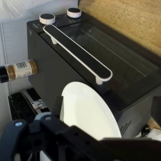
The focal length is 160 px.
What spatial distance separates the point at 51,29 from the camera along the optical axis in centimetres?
34.3

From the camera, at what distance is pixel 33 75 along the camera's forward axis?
0.496m

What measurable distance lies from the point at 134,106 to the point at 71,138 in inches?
7.81

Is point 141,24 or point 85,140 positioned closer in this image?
point 85,140

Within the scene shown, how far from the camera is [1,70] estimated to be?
15.98 inches

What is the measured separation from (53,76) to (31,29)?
13.8 centimetres

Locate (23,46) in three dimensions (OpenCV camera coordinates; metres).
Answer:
(-0.568, -0.341, 1.632)

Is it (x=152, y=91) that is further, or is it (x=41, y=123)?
(x=152, y=91)

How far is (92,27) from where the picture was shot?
0.454 m

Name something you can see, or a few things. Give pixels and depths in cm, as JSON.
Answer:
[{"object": "white plate", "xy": [87, 109], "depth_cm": 29.3}, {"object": "control panel", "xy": [61, 23], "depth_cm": 45.2}, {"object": "spice jar", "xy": [17, 71], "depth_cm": 42.0}, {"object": "toaster oven", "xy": [52, 69], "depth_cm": 38.2}, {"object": "small triangular sign", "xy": [30, 32], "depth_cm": 43.0}]

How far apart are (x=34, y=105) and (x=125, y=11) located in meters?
1.505

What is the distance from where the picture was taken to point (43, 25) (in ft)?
1.413

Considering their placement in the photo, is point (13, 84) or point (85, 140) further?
point (13, 84)

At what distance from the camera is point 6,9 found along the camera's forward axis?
0.407 meters

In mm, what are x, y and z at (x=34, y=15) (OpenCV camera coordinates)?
(-135, -192, 479)

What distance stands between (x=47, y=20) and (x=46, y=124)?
37.3cm

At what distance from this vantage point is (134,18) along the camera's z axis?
0.415 metres

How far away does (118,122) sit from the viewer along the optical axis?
0.264 m
